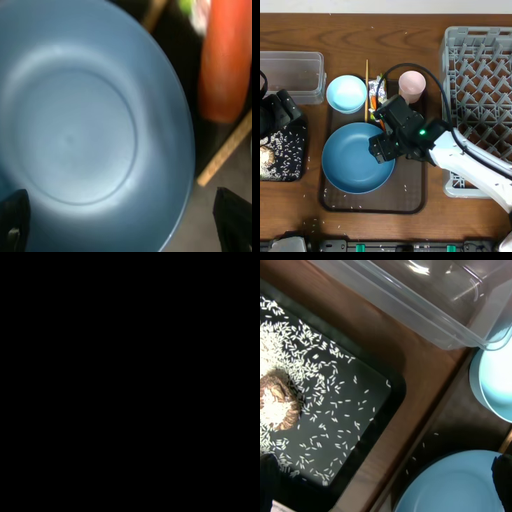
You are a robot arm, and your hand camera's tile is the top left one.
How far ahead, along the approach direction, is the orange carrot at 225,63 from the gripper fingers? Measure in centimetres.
6.4 cm.
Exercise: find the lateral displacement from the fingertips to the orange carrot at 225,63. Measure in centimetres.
Right: 5.9 cm.
